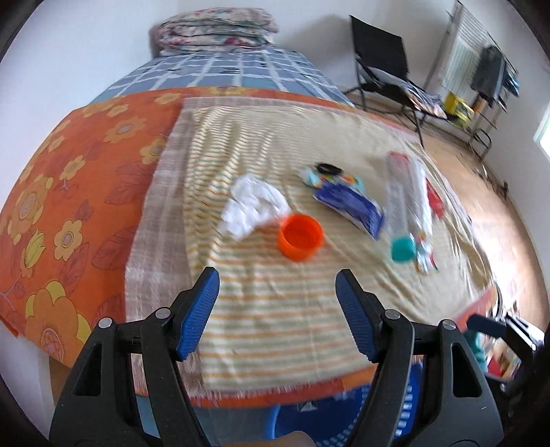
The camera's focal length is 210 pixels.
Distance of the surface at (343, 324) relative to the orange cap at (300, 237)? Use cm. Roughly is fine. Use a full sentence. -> Measured point to point, the orange cap at (300, 237) and the surface at (343, 324) are 10 centimetres apart.
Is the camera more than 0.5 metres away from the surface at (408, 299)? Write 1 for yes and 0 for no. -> 0
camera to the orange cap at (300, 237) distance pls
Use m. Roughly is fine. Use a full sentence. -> The depth of the orange cap at (300, 237) is 0.22 metres.
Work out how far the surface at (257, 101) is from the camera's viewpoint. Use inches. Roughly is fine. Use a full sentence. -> In camera coordinates, the surface at (257, 101) has a depth of 16 inches.
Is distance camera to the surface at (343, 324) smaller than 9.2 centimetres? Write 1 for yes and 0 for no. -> 0
